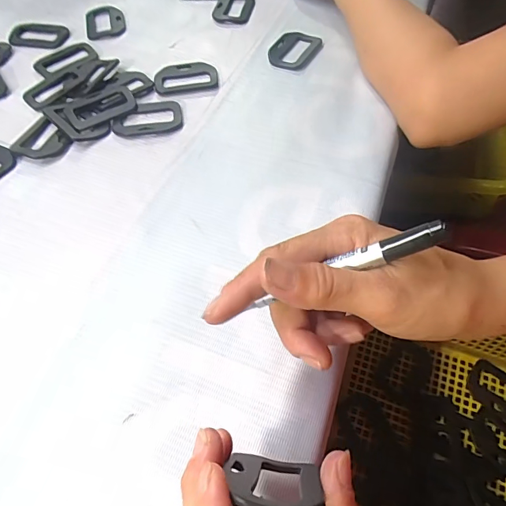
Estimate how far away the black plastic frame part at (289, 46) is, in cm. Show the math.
Edges: (268, 49), (321, 49)
Real span ≈ 5.4 cm
Span in the image = 321 - 268 = 53 px
Focal length ≈ 400 px
Depth = focal length · real span / span in the image = 400 · 5.4 / 53 = 40.8 cm
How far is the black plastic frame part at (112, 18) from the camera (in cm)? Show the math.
Edges: (85, 23), (125, 23)
Real span ≈ 4.5 cm
Span in the image = 125 - 85 = 40 px
Depth = focal length · real span / span in the image = 400 · 4.5 / 40 = 45.0 cm
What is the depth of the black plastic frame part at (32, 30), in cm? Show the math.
Edges: (9, 33), (68, 38)
Real span ≈ 6.5 cm
Span in the image = √((68 - 9)² + (38 - 33)²) = 59 px
Depth = focal length · real span / span in the image = 400 · 6.5 / 59 = 44.1 cm
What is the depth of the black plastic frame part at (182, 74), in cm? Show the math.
Edges: (154, 82), (217, 74)
Real span ≈ 6.3 cm
Span in the image = √((217 - 154)² + (82 - 74)²) = 64 px
Depth = focal length · real span / span in the image = 400 · 6.3 / 64 = 39.4 cm
